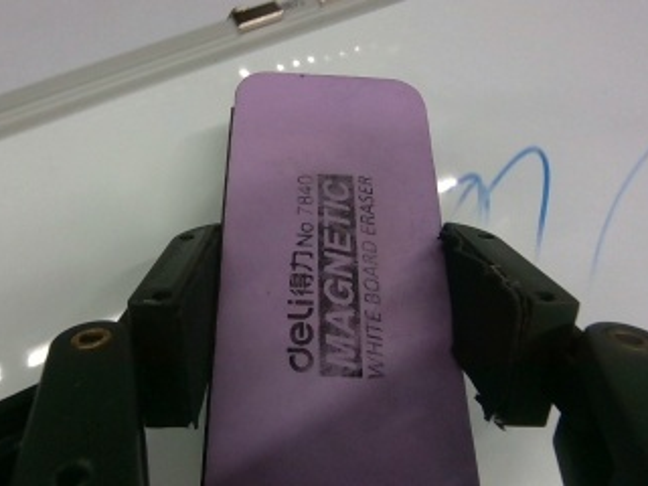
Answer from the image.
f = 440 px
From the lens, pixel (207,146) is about 14.1 cm away.
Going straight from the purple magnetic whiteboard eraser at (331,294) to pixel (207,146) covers 8.0 cm.
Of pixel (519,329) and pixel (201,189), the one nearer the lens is pixel (519,329).
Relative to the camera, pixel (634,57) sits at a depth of 17.2 cm.
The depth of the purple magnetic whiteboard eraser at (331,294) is 8.5 cm.
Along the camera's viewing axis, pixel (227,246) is 8.7 cm out.
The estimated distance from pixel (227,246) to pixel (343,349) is 3.0 cm.
